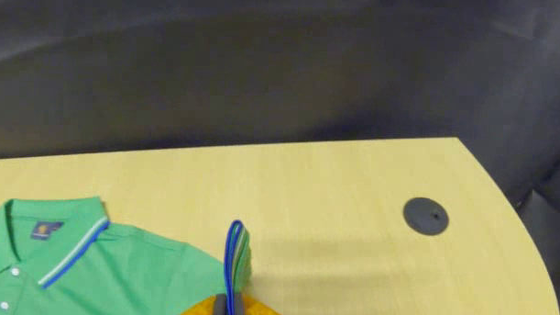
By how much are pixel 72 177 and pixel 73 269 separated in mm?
160

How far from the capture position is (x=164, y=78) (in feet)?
1.002

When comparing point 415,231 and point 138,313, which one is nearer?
point 138,313

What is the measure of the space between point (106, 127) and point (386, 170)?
1.189 feet

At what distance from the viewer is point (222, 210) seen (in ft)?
0.917

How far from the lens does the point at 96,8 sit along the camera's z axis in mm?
232

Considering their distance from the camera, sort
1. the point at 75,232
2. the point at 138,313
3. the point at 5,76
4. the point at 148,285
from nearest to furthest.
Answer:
the point at 138,313 → the point at 148,285 → the point at 75,232 → the point at 5,76

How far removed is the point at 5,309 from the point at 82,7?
36.7 cm

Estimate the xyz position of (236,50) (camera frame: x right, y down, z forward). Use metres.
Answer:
(-0.043, -0.130, 0.293)

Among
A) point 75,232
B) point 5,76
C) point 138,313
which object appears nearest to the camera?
point 138,313

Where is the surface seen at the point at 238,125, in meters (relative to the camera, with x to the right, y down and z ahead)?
(-0.051, -0.046, 0.363)

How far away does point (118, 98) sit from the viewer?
0.314 m

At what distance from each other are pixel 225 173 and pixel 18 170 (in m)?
0.330

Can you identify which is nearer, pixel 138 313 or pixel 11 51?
pixel 138 313

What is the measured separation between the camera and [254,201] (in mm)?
291

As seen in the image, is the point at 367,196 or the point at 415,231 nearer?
the point at 415,231

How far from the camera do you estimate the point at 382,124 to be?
0.381 m

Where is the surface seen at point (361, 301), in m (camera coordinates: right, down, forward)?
(0.071, 0.128, 0.203)

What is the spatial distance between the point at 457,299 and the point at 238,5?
14.79 inches

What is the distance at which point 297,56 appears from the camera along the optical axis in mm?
305

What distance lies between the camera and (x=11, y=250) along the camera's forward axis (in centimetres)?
19.6

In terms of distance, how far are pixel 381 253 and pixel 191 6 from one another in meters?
0.323

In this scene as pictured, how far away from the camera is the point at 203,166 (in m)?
0.334
